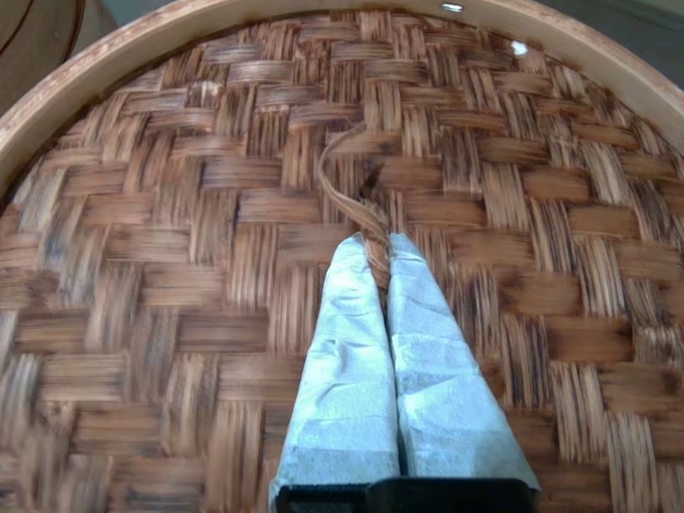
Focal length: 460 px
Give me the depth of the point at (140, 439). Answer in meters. The depth is 0.126m.
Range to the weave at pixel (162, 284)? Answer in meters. Its depth is about 0.142m.
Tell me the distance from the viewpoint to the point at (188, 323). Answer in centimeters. Roughly 13.6cm.
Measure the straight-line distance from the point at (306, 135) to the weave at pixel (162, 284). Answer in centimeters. Roughly 7.1cm.
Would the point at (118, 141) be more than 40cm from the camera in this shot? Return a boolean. False
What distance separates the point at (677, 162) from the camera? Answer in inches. The depth is 6.4in.
